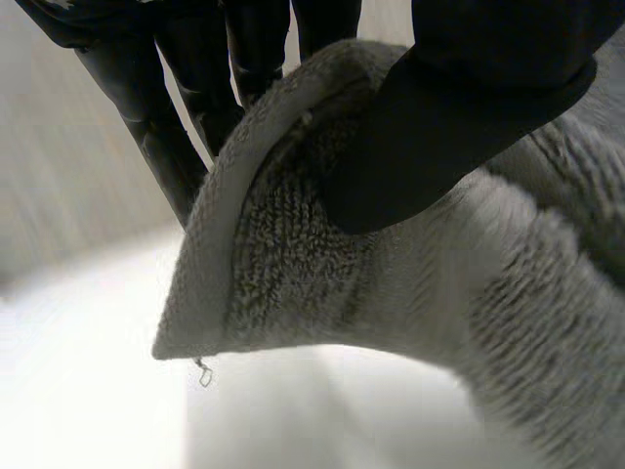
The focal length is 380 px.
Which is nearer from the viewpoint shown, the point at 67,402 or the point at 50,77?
the point at 67,402

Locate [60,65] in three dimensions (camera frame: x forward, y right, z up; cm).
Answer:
(57.2, -38.2, 25.9)

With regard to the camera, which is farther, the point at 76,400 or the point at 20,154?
the point at 20,154

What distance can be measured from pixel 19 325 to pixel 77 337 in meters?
0.142

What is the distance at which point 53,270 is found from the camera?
65.1 cm

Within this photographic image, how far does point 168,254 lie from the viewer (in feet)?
1.997

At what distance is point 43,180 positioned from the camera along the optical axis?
609 millimetres

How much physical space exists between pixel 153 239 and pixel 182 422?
45.0cm

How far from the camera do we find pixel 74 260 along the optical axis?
2.158 ft

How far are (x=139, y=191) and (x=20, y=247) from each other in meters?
0.209

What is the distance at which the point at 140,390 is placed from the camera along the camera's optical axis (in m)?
0.339

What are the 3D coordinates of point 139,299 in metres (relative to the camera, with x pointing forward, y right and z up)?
(0.491, -0.224, -0.079)

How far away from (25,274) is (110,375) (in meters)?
0.407

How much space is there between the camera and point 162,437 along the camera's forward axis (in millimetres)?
293

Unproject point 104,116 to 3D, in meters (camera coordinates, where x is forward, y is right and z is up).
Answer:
(0.608, -0.335, 0.194)

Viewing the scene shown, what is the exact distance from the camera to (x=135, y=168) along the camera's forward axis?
25.41 inches

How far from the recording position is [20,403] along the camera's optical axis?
1.181 ft

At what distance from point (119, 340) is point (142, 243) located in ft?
0.990

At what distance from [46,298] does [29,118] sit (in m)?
0.276

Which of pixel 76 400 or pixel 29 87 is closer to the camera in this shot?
pixel 76 400

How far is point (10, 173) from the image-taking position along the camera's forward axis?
1.948 feet
